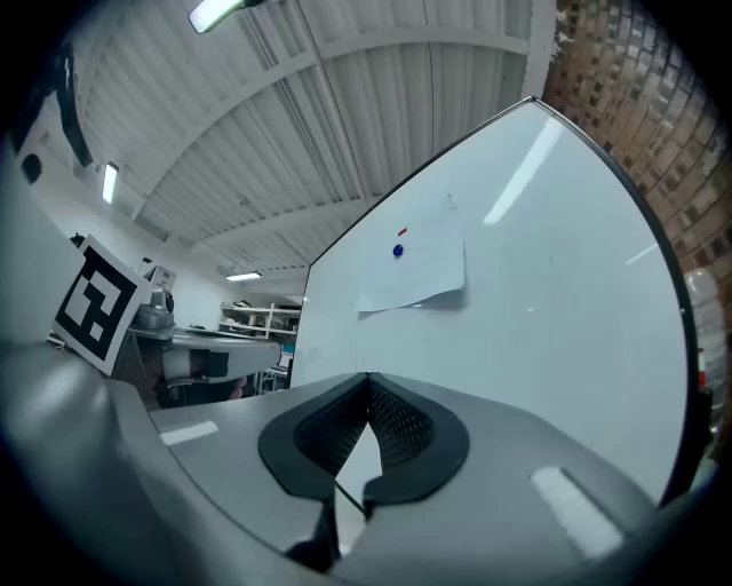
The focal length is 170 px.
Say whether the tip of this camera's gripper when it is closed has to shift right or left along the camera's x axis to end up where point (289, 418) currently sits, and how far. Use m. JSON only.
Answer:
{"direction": "left", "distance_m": 0.023}

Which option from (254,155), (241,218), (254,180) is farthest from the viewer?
(241,218)

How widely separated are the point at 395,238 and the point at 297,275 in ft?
11.90

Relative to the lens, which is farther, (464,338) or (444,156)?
(444,156)

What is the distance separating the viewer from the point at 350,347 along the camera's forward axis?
1.495ft

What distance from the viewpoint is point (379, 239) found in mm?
476

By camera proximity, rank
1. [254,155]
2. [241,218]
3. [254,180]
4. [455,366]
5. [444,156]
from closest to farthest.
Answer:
[455,366], [444,156], [254,155], [254,180], [241,218]

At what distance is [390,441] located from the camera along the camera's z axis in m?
0.07

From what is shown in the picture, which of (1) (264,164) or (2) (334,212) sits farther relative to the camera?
(2) (334,212)

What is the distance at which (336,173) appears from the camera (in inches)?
65.30

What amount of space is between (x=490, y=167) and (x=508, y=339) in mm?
300

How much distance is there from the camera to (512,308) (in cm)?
18.3

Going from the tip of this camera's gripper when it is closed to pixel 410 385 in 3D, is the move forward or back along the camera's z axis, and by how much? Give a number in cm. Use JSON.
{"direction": "back", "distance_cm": 2.2}

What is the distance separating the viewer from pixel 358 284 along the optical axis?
1.647ft

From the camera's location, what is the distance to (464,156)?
0.946ft

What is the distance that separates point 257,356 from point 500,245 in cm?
32.7

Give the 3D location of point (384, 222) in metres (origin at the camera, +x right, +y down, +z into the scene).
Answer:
(0.053, -0.192, 0.474)

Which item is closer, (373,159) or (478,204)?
(478,204)

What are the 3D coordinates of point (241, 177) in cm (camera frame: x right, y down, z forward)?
(-154.2, -138.4, 163.8)

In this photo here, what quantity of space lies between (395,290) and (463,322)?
166 millimetres

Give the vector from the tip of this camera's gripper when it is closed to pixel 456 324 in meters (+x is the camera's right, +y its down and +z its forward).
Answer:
(0.145, 0.000, 0.136)

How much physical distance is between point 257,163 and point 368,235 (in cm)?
198.9

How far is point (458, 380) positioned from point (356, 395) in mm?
201

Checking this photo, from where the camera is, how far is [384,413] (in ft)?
0.27

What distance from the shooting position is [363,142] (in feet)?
4.34

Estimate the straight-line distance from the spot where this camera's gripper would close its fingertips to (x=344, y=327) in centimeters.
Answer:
41.0

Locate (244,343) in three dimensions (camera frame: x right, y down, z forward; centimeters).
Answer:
(-9.8, 4.4, 11.8)
